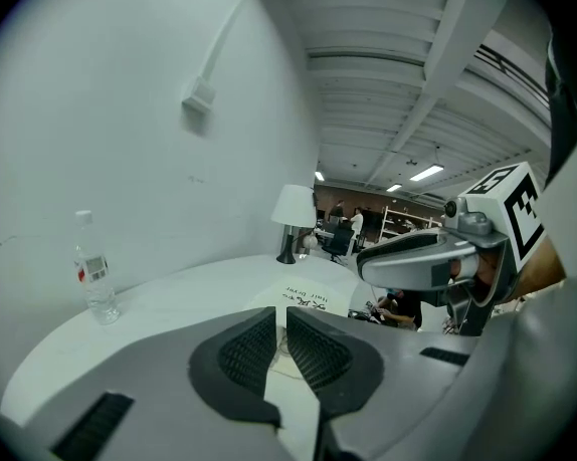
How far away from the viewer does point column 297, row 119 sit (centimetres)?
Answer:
Roughly 108.7 centimetres.
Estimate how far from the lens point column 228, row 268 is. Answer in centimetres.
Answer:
It's about 54.1 centimetres away.
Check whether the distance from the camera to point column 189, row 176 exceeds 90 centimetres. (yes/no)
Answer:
no
